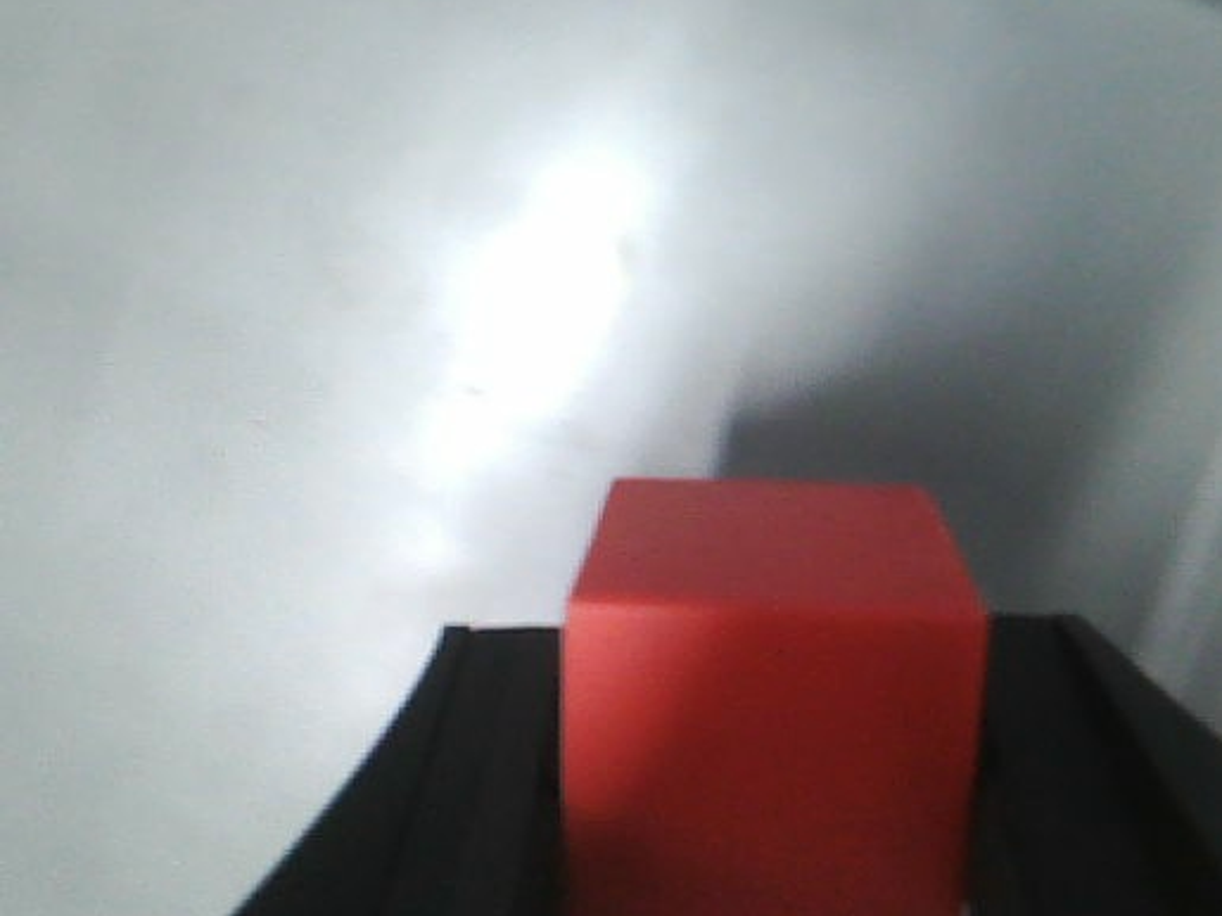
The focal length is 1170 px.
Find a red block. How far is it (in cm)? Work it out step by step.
Location: (777, 639)
Endpoints: (564, 724), (977, 735)
Size in the image = √((977 − 564)² + (735 − 724)²) = 413 px
True size ≈ 3.2 cm
Distance from the camera = focal length × true size / size in the image = 1170 × 3.2 / 413 = 9.1 cm
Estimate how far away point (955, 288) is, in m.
0.189
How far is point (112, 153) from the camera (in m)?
0.185
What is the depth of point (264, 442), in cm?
18.9
